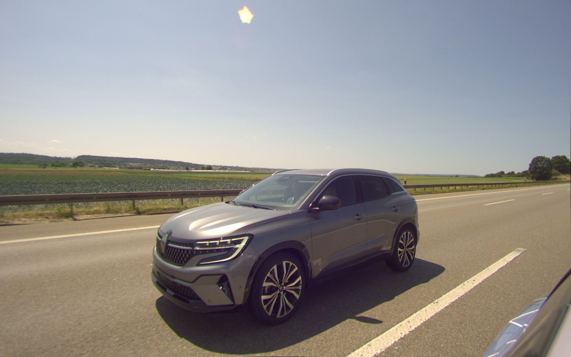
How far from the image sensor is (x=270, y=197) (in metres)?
4.81

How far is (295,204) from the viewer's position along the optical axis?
13.2ft

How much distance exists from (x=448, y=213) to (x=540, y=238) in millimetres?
4953

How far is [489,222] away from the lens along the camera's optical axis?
980cm

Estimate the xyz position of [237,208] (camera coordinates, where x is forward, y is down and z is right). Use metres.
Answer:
(4.23, 0.46, -0.63)

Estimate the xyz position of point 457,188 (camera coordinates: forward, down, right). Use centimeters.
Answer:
(3217, 142, 1917)

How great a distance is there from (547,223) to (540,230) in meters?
1.68

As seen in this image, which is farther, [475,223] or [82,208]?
[82,208]

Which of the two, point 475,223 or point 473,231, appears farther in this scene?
point 475,223

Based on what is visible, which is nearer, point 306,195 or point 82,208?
point 306,195

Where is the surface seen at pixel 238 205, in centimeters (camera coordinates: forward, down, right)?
(429, 43, -62)

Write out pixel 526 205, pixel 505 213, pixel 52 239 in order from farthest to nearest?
pixel 526 205 > pixel 505 213 > pixel 52 239

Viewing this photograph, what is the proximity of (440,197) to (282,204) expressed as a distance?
20.4m

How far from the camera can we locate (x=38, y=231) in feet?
26.4

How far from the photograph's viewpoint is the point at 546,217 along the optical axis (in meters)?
11.1

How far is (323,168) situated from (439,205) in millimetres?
12966

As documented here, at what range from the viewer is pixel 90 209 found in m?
11.6

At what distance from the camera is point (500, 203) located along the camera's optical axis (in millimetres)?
16643

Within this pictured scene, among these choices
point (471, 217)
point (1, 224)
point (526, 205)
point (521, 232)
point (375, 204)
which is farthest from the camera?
point (526, 205)

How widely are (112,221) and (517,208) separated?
56.3 feet

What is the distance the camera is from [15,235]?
7.36m

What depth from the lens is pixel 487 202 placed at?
17.0 m

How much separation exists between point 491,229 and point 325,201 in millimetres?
7015
